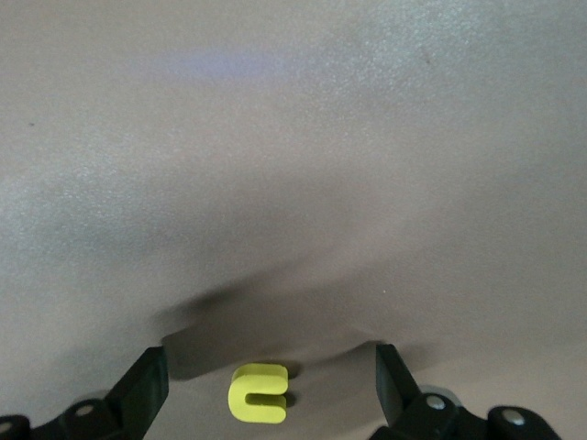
> How far from the camera would you say the spot at pixel 53,18 is? Report lengths in cm.
12.0 cm.
> What is the Euclidean distance between the spot at pixel 284,128 and the spot at pixel 295,256? Report lengths in cm.
4.8 cm.
> Camera-to-spot at pixel 323,282 range? Report lengths in cm.
14.1 cm.
> Find the distance between the spot at pixel 239,321 and the camera. Report lengths in cm.
14.5 cm.
